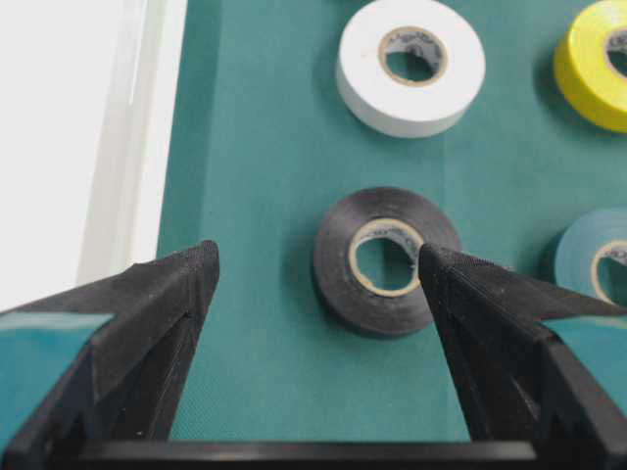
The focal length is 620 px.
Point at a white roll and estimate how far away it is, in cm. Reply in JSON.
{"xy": [399, 107], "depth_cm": 30.9}
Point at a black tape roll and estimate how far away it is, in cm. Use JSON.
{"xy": [395, 214], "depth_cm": 28.9}
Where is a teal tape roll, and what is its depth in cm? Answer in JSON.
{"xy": [598, 235], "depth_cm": 29.6}
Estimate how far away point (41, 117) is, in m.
0.305
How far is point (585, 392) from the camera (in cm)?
8.1
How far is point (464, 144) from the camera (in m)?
0.326
